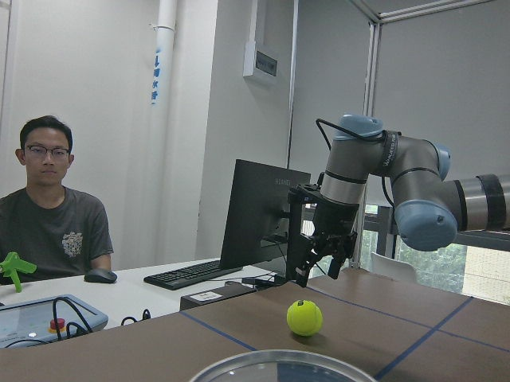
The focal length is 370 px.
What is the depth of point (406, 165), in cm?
59.7
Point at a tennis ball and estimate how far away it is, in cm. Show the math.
Position in the image: (304, 313)
Endpoints: (304, 300), (304, 336)
Size in the image = 336 - 300 = 36 px
True size ≈ 6.5 cm
Distance from the camera = focal length × true size / size in the image = 370 × 6.5 / 36 = 66.8 cm
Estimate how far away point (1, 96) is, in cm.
204.4
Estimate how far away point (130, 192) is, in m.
2.660
